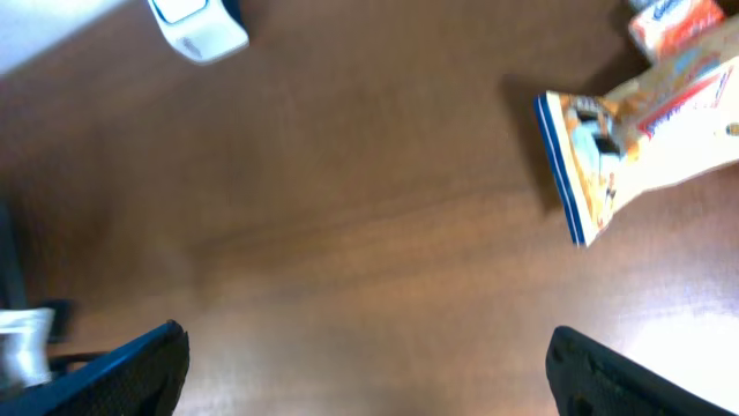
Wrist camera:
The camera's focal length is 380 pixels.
Prompt: Distance to the spot at pixel (x=107, y=336) exceeds distance to the spot at pixel (x=462, y=57) by how much in mm? A rough figure will do.
Response: 162

Prompt: I want to know how far the spot at pixel (x=456, y=154) is from the camera. (in mm) A rough figure will do.
Response: 409

Prompt: Not the pixel distance, the real one: how far is the spot at pixel (x=621, y=130) from the spot at pixel (x=135, y=84) in mm? A rough figure will do.
Response: 610

Prompt: From where this photo was taken, how far away is the spot at pixel (x=711, y=386) in mm? A rough figure will do.
Response: 345

Prompt: Is the separation between the spot at pixel (x=135, y=84) and the camera under 200mm?
Response: No.

